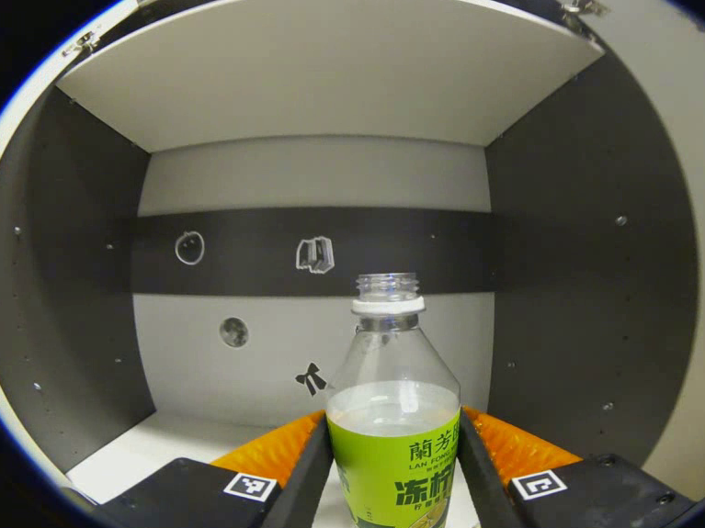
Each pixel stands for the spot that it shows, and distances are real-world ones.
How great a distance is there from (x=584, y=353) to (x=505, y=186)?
235 millimetres

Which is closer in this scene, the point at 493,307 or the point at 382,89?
the point at 382,89

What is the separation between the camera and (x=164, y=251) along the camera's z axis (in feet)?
1.088

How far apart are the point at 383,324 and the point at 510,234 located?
258 mm

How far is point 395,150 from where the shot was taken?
351 millimetres

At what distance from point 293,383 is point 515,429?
0.289m

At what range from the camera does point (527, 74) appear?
18.0 centimetres

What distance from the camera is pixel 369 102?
0.270m

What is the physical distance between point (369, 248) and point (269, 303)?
13.8cm

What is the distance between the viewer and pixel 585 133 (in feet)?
0.539

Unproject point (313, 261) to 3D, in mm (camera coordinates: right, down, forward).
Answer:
(-45, -4, 338)

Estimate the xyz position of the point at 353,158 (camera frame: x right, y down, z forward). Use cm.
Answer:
(-0.2, -15.1, 34.9)

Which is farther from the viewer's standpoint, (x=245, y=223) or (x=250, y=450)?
(x=245, y=223)

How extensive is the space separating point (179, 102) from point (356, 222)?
0.886 feet

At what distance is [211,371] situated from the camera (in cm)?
32.7

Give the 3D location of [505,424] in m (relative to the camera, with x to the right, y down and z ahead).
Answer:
(0.067, 0.083, 0.101)

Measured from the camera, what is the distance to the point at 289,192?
1.125 ft

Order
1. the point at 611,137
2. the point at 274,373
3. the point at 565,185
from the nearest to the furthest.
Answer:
the point at 611,137, the point at 565,185, the point at 274,373

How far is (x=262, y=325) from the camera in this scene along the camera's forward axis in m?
0.333

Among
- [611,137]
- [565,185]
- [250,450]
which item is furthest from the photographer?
[565,185]

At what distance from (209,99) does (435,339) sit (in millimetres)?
410

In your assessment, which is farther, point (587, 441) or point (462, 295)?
point (462, 295)

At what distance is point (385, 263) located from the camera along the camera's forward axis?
340 millimetres
